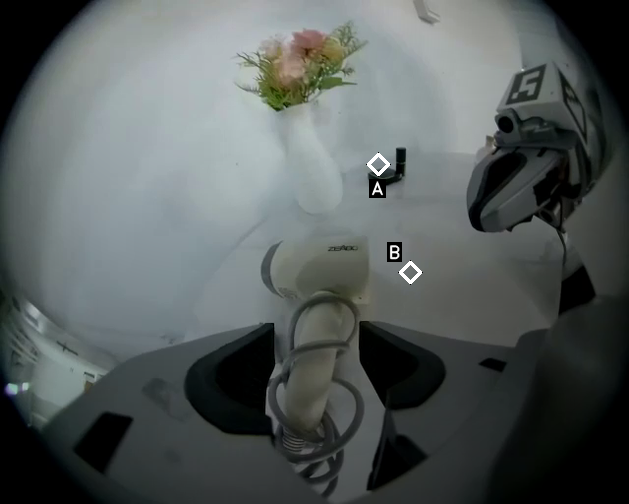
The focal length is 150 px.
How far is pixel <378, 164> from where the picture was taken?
Looks like 15.9 inches.
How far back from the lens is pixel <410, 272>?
It's roughly 6.8 inches from the lens.
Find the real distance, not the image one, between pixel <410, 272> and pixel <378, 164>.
roughly 15.1 inches
